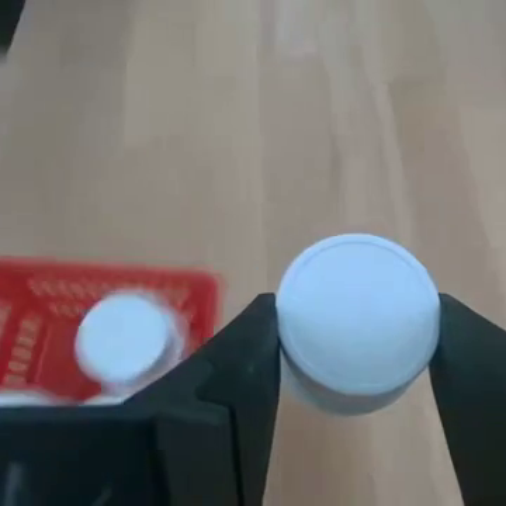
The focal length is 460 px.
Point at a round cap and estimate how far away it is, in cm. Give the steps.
Location: (357, 304)
Edges: (277, 316), (439, 316)
Apparent size = 439 - 277 = 162 px
Actual size ≈ 3.4 cm
Distance from the camera = focal length × actual size / apparent size = 460 × 3.4 / 162 = 9.7 cm
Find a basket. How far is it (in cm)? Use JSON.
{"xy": [27, 297], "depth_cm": 22.0}
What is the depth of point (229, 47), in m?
0.34
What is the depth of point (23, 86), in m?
0.32
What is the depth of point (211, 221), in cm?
28.2
